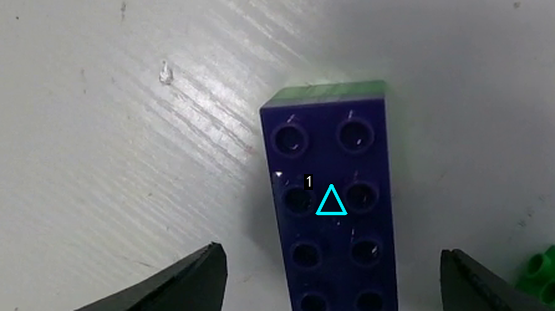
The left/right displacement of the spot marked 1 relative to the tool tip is 0.1 cm right.
